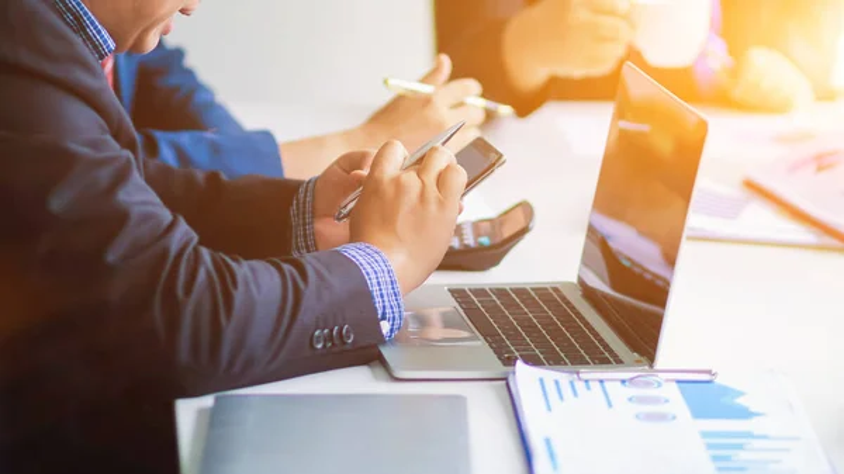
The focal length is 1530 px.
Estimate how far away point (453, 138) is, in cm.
178.9
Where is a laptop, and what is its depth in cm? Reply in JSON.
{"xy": [605, 263], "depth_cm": 137.7}
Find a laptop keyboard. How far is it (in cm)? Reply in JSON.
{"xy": [533, 327], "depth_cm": 132.7}
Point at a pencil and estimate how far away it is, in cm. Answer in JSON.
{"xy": [429, 90], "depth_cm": 186.2}
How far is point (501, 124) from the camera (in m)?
2.012
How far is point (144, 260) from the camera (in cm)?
116.9
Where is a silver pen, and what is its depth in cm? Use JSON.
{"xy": [405, 165], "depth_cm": 134.7}
